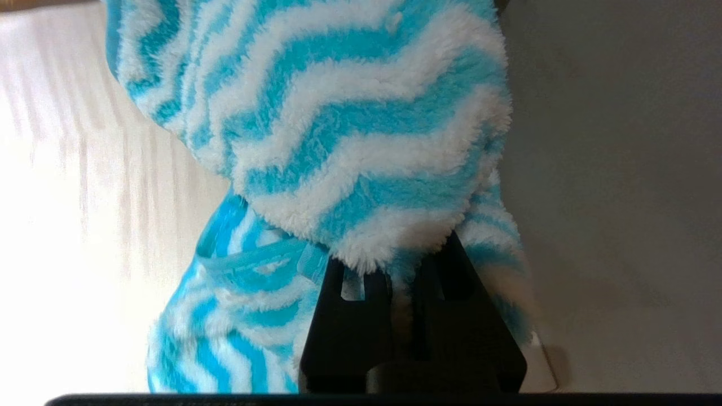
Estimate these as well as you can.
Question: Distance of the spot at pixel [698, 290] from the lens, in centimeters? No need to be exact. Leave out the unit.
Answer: 12

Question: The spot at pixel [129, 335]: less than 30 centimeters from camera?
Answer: yes

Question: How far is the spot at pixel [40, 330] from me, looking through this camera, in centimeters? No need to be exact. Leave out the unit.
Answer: 18

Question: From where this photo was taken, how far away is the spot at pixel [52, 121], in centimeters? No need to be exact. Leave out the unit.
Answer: 21

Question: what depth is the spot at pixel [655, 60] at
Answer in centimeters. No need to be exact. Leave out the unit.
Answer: 11

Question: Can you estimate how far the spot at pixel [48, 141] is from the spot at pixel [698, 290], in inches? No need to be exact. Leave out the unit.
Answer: 12

